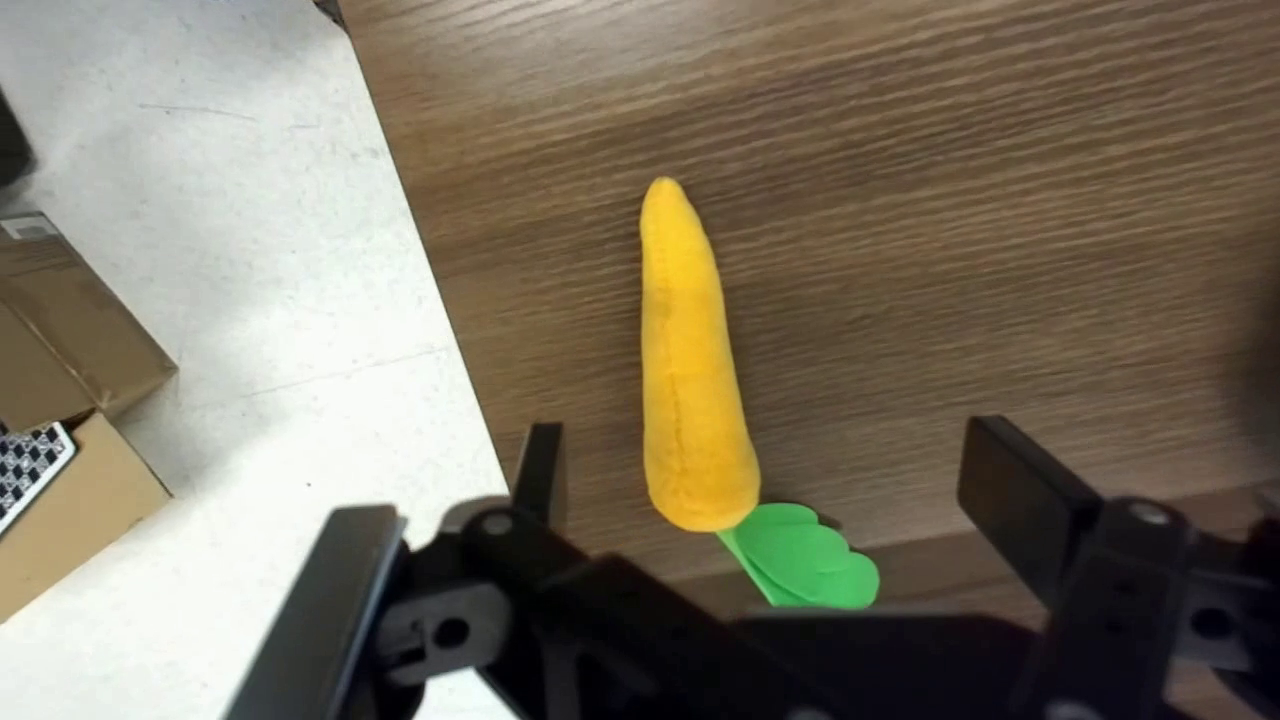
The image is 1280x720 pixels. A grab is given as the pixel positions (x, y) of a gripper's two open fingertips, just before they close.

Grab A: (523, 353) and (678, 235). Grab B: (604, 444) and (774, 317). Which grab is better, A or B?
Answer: B

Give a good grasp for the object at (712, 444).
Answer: [[616, 346], [772, 343]]

